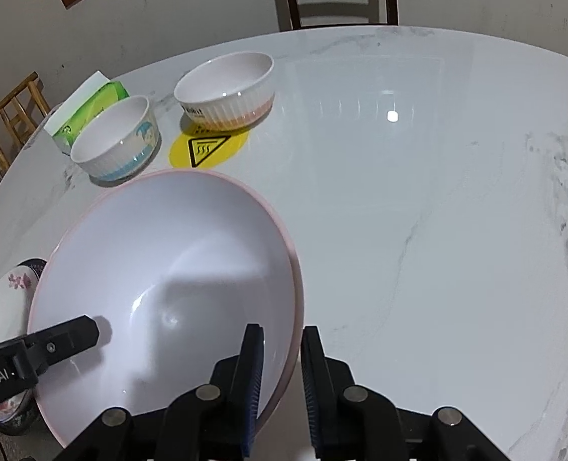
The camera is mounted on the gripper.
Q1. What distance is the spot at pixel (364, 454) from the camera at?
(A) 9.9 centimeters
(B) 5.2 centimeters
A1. B

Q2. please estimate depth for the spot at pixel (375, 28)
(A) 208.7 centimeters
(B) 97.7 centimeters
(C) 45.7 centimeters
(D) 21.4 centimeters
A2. C

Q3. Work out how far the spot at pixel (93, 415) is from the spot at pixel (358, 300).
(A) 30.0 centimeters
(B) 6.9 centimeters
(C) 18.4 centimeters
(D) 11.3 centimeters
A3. C

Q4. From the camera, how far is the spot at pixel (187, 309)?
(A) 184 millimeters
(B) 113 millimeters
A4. A

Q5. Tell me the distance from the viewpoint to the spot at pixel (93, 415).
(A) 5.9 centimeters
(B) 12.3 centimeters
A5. B

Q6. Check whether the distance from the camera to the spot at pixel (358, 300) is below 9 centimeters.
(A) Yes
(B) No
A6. B

